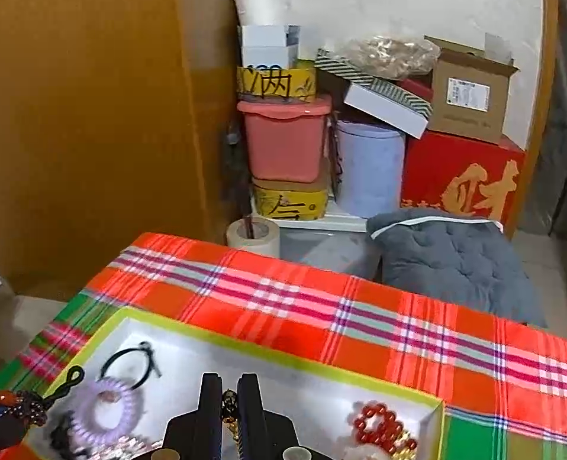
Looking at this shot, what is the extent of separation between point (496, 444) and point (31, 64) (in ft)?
3.02

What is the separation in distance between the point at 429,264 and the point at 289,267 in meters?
0.46

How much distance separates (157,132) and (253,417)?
0.66m

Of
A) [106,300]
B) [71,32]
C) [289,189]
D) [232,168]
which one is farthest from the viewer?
[289,189]

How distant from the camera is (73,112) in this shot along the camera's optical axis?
0.63 m

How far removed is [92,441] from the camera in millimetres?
205

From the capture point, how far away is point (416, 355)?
0.29 metres

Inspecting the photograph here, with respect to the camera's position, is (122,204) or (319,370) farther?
(122,204)

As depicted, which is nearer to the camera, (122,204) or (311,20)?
(122,204)

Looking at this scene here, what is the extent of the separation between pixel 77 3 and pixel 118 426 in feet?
2.24

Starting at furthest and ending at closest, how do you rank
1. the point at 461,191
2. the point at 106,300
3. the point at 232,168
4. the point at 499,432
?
the point at 461,191
the point at 232,168
the point at 106,300
the point at 499,432

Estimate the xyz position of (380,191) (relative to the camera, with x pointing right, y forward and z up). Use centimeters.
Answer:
(26.6, 97.6, 11.1)

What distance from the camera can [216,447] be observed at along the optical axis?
0.249 feet

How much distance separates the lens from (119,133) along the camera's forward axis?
0.66 meters

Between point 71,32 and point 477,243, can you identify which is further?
point 477,243

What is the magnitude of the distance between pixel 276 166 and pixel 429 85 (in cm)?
47.9

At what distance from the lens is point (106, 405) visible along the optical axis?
0.781 ft

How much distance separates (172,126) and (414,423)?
0.61m

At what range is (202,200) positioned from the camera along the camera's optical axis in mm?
735

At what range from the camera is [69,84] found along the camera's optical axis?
594mm

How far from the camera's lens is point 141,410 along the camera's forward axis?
24.0 centimetres

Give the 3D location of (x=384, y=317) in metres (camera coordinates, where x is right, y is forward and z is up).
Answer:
(0.098, 0.333, -0.080)

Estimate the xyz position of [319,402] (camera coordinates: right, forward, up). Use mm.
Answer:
(31, 255, -129)
